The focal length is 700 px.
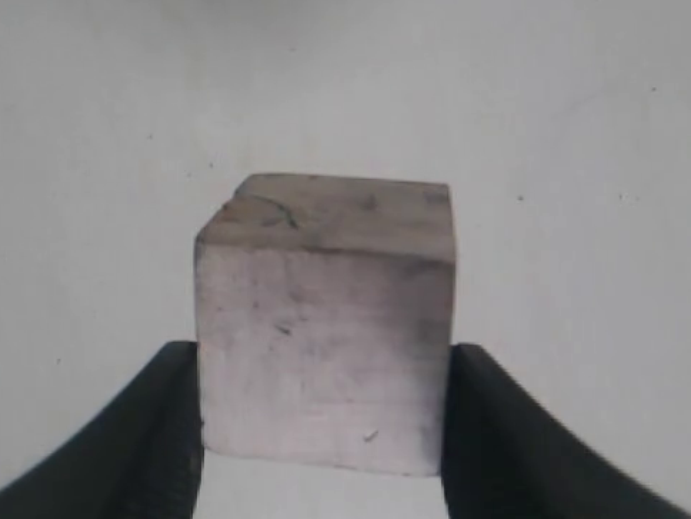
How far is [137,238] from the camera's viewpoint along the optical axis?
20.1 centimetres

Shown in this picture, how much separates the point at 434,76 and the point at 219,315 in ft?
0.41

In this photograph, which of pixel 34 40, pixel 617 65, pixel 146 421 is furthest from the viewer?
pixel 617 65

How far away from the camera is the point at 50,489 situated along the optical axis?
0.08 m

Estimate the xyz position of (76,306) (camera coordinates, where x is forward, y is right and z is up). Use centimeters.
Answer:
(20.3, -7.8, -1.4)

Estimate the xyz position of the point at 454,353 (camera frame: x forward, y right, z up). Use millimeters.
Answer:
(114, 17, -15)

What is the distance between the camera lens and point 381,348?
105 millimetres

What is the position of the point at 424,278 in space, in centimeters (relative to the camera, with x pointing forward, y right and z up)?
(10.0, 1.1, -0.3)

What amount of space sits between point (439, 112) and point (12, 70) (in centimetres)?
12.0

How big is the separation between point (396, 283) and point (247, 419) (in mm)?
33

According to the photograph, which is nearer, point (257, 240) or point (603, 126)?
point (257, 240)

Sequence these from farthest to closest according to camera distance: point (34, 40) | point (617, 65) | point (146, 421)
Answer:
point (617, 65) > point (34, 40) > point (146, 421)

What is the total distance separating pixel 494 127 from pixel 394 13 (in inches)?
1.76

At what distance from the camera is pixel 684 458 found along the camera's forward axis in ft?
0.81

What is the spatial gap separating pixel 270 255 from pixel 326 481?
144mm

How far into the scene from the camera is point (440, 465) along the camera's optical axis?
11.2cm

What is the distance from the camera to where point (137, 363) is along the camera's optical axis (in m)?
0.21

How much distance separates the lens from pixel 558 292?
22.6 cm

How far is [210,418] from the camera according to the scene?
11.2 centimetres

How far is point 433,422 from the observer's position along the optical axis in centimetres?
10.8

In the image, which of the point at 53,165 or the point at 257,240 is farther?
the point at 53,165

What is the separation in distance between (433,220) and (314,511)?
14.2 centimetres
